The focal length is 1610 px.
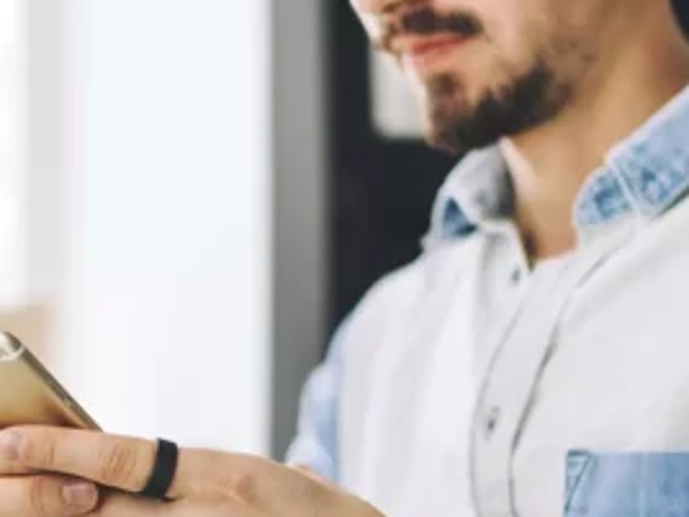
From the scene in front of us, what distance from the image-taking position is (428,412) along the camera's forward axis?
37.2 inches

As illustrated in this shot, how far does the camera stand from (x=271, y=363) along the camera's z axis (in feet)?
3.67

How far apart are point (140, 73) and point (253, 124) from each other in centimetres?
26

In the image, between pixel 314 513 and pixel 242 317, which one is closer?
pixel 314 513

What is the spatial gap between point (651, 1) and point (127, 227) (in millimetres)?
604

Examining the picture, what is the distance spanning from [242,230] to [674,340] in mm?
419

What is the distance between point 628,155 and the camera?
869 millimetres

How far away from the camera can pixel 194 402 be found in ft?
3.98

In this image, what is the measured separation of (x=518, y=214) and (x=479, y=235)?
4 cm

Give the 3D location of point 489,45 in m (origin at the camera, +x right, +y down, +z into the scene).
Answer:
(0.08, -0.11, 0.85)

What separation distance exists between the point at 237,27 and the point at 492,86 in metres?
0.37

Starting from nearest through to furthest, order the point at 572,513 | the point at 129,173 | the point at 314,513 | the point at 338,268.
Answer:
the point at 314,513 → the point at 572,513 → the point at 338,268 → the point at 129,173

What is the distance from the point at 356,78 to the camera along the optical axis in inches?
41.9

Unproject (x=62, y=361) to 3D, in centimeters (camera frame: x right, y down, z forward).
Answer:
(-24, 9, 135)

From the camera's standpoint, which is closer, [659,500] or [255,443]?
[659,500]

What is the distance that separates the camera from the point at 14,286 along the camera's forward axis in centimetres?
146

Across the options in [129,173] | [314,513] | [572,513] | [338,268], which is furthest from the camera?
[129,173]

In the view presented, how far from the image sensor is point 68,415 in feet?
2.30

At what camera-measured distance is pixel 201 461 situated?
0.69m

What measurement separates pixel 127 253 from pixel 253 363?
10.4 inches

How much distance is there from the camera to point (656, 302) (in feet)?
2.75

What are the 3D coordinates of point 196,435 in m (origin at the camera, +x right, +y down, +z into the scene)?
(-0.11, 0.13, 1.21)
